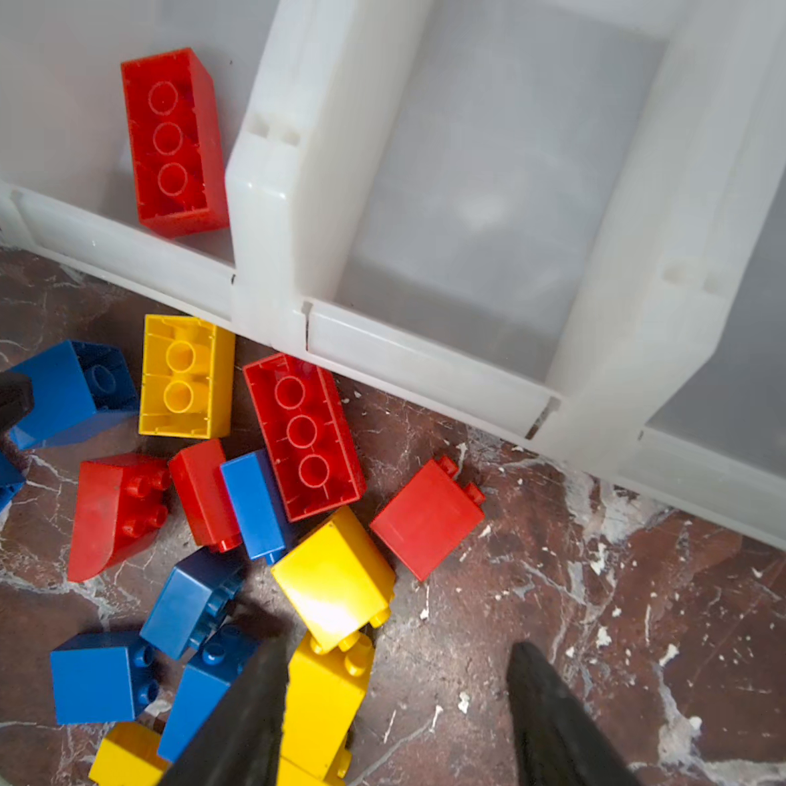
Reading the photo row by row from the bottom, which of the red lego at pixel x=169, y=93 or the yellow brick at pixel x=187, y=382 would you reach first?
The yellow brick.
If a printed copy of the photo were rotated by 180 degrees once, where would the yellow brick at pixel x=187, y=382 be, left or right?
Right.
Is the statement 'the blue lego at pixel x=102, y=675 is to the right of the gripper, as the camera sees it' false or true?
False.
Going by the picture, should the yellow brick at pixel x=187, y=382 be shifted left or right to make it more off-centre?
Left.
